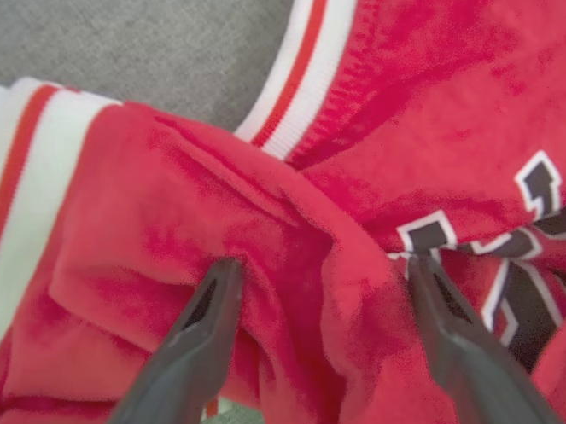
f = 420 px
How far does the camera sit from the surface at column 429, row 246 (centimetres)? 9.9 centimetres
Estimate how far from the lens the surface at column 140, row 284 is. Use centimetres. 9.9 centimetres
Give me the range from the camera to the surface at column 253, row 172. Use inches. 3.7 inches
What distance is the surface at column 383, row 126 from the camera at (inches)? 3.7 inches
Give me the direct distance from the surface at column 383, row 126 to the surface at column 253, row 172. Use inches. 1.2 inches
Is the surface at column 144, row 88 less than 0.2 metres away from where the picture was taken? Yes
